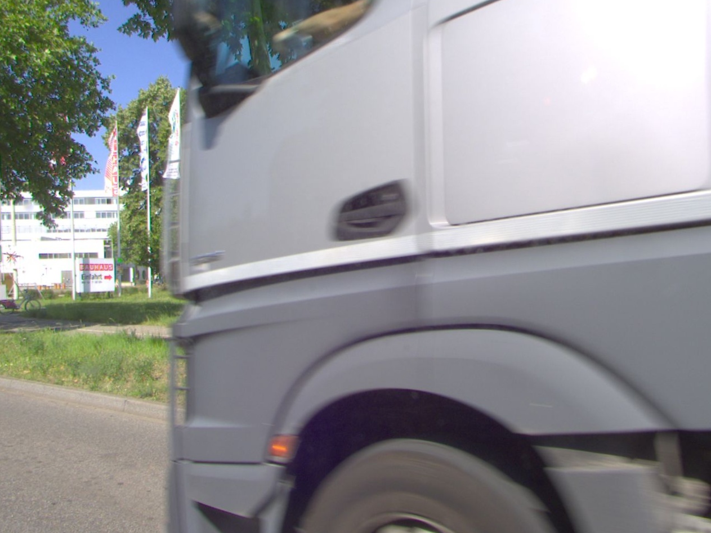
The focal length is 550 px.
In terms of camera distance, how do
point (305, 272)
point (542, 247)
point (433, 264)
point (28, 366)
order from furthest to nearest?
point (28, 366)
point (305, 272)
point (433, 264)
point (542, 247)

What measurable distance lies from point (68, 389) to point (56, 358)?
7.52 feet

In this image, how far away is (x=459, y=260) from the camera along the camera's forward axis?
5.31 feet

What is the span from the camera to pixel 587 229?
1475 mm

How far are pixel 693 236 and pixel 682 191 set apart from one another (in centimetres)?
17

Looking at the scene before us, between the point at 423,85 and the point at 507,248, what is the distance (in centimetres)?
50

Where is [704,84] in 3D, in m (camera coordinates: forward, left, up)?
(1.09, -0.69, 0.35)

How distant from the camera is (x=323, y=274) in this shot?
1.87 meters

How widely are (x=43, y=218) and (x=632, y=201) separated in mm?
19956

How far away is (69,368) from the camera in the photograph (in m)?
8.36

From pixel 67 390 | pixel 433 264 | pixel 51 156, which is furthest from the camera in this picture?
pixel 51 156

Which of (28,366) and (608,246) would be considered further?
(28,366)

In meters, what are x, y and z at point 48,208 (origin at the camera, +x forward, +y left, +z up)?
(19.08, 10.37, 1.86)

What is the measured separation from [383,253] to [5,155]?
18.9 metres

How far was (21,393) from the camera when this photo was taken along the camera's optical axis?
8.31 meters

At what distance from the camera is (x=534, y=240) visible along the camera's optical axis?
5.07 feet

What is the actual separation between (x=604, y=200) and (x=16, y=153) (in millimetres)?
21783

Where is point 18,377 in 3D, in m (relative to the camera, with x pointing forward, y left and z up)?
(8.74, 5.27, -1.69)

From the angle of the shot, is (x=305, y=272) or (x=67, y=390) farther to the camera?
(x=67, y=390)

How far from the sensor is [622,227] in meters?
1.42

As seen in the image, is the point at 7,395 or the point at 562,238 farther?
the point at 7,395

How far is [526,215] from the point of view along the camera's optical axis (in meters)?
1.60

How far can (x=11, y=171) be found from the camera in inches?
804
